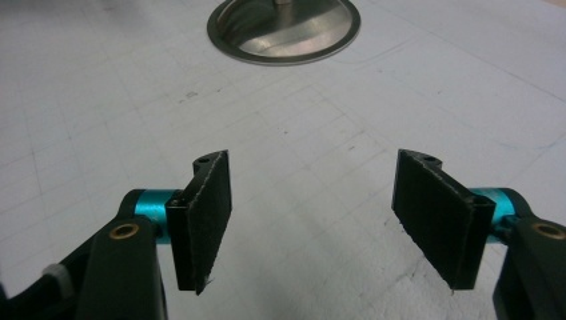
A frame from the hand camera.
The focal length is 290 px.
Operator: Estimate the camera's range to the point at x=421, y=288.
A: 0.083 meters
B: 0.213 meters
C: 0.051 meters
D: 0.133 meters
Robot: D
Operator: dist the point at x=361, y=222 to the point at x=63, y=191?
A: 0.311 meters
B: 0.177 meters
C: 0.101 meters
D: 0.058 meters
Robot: B
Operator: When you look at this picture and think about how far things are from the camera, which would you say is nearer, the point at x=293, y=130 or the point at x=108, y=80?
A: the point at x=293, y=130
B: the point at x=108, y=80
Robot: A
